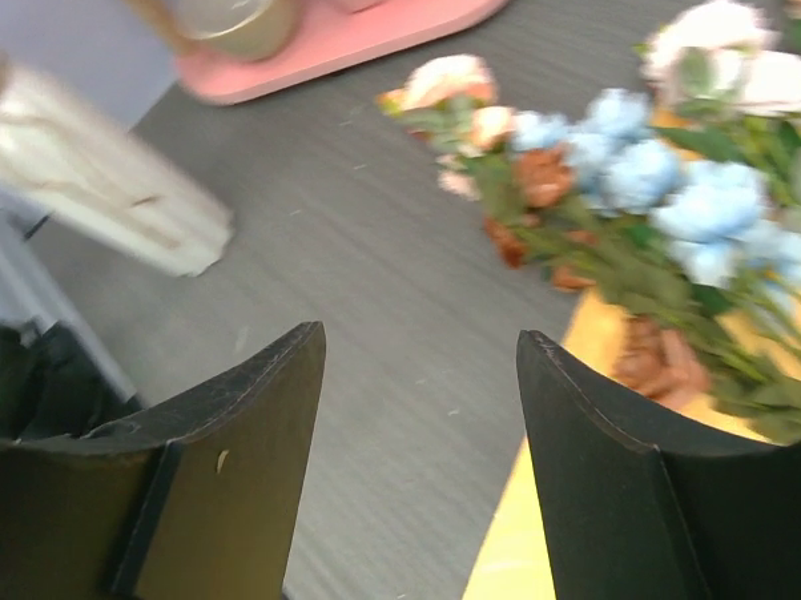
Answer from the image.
1. Suppose a sheet of paper hides the photo's right half. Would most of the bowl seen at (258, 13) be hidden?
Options: no | yes
no
2. As the wrist camera sees it, which direction, right or left, takes the gripper away from contact with the vase seen at (69, 160)?
Options: left | right
right
